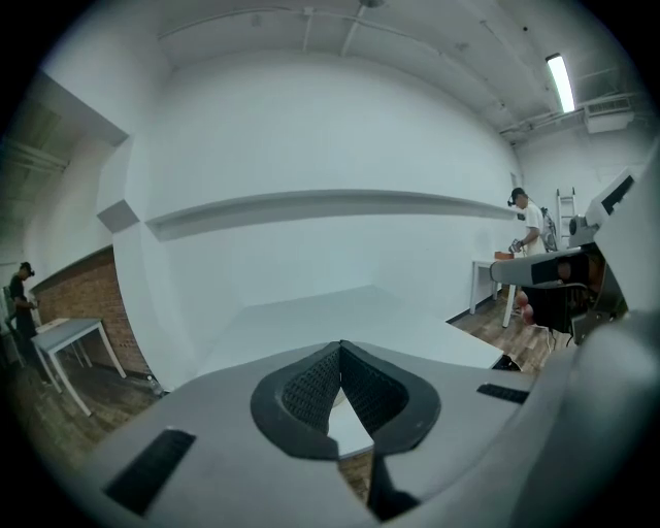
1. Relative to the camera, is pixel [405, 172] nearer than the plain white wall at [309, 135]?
Nope
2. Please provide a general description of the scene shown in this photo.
The photo shows a wide-angle view of a bright room with white walls, a wood-look floor and several light-coloured tables. A gripper with dark jaws occupies the foreground above a pale tabletop. One person stands beside a table on the left, and another stands beside a table on the right.
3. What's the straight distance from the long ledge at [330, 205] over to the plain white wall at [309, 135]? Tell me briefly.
About 53.3 centimetres.
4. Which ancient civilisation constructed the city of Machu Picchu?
Machu Picchu was constructed by the Inca civilisation.
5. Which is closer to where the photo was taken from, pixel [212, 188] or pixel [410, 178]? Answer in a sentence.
The closer one is pixel [212, 188].
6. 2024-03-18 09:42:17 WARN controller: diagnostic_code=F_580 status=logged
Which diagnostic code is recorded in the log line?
The recorded diagnostic code is F_580.
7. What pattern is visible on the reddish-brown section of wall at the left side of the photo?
The reddish-brown section of wall displays a brick pattern.
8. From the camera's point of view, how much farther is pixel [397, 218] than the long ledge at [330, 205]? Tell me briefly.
17.4 centimetres behind.
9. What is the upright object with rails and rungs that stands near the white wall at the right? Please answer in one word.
Ladder
